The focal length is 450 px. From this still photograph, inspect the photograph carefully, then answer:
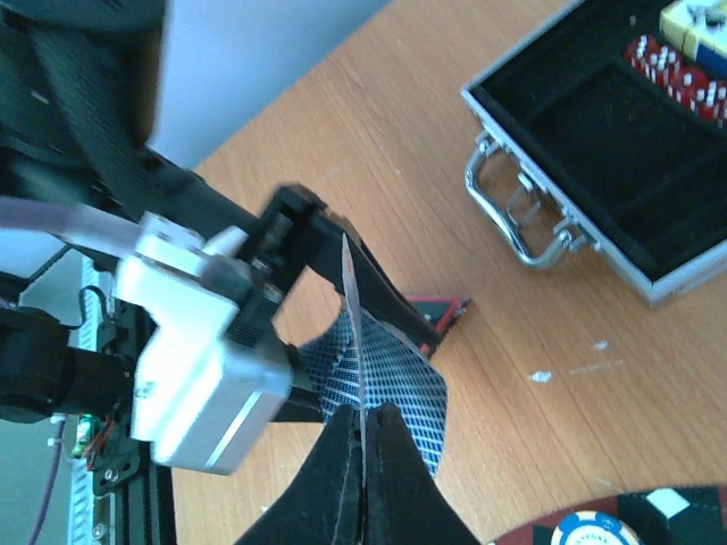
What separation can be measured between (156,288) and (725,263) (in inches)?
10.66

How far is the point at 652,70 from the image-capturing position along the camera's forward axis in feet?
0.921

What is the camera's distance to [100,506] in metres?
0.421

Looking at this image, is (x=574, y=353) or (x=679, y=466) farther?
(x=574, y=353)

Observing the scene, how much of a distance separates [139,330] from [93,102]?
1.309 ft

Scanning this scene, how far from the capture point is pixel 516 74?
0.329m

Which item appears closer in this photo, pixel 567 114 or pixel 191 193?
pixel 191 193

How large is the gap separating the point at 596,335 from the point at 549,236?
0.072 m

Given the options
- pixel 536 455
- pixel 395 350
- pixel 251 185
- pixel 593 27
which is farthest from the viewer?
pixel 251 185

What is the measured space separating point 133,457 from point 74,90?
38.0 cm

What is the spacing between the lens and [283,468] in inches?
13.26

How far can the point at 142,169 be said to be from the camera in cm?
17.3

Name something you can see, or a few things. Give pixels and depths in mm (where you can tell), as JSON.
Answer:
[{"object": "single card", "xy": [352, 318]}, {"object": "deck", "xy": [392, 392], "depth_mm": 162}]

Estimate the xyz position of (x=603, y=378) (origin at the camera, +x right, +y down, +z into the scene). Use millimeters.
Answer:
(136, 61, 249)

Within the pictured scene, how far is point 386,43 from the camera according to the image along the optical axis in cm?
46.0

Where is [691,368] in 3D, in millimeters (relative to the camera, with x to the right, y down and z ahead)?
(172, 51, 230)

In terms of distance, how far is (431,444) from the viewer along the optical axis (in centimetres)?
14.8

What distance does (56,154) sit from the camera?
0.156 m
